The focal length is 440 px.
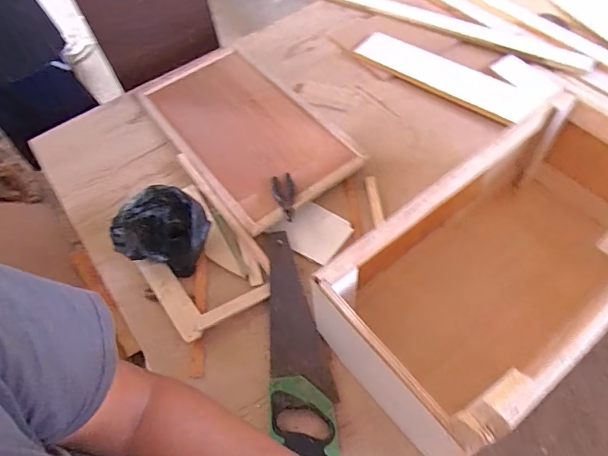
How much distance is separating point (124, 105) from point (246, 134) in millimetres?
353

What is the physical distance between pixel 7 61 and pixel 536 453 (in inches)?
74.95

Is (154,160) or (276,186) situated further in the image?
(154,160)

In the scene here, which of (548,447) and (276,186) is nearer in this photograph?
(276,186)

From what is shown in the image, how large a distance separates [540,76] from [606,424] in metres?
1.05

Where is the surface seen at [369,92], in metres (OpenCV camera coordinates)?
(0.170, -0.354, 1.133)

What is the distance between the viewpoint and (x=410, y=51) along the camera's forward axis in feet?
3.99

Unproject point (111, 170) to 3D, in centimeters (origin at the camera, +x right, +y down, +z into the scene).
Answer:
(-46.0, -13.8, 105.4)

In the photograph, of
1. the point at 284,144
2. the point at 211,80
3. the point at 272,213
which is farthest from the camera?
the point at 211,80

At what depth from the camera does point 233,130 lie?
108.5 centimetres

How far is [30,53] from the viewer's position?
124.6 cm

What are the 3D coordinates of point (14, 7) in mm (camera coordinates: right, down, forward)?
(-776, -591, 1188)

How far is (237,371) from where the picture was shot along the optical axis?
77.1cm

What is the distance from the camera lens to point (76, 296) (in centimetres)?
38.0

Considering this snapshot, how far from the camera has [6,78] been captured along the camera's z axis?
1257mm

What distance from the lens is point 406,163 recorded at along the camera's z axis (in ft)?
3.38

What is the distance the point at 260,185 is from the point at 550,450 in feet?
3.80

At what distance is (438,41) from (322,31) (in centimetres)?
33.4

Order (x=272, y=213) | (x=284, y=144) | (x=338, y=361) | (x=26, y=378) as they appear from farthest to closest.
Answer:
(x=284, y=144)
(x=272, y=213)
(x=338, y=361)
(x=26, y=378)

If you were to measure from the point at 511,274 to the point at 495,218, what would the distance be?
116 mm

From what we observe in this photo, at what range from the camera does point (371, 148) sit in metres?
1.05

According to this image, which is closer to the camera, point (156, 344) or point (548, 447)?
point (156, 344)

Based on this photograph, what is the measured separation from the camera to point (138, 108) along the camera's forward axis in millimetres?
1134
